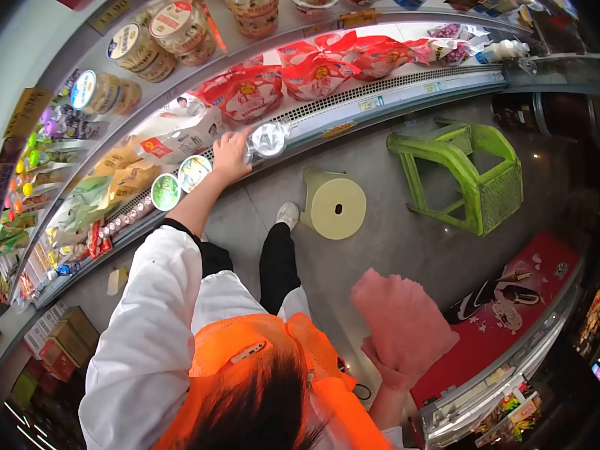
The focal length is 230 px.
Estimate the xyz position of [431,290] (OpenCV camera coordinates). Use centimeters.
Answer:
(94.3, 46.9, 141.5)

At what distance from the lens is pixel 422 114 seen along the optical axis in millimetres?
1021

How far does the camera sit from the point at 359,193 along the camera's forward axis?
0.895 m

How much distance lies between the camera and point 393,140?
0.990 metres

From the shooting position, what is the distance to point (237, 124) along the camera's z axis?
62.7 centimetres

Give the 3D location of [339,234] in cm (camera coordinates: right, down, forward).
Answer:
(16.2, 4.1, 95.3)

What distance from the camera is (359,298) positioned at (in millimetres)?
376

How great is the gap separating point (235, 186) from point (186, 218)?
738 mm

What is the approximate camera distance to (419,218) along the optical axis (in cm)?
119.8

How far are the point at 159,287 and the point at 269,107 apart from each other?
1.997 ft

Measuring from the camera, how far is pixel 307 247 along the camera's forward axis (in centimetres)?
121.0

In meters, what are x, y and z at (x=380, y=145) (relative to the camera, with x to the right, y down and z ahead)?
(0.397, -0.389, 1.042)

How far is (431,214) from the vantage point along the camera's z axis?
95.7 centimetres

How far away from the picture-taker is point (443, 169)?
3.607 ft

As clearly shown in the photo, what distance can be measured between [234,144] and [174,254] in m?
0.304

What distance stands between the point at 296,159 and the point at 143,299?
36.29 inches

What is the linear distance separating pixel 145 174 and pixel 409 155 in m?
1.024
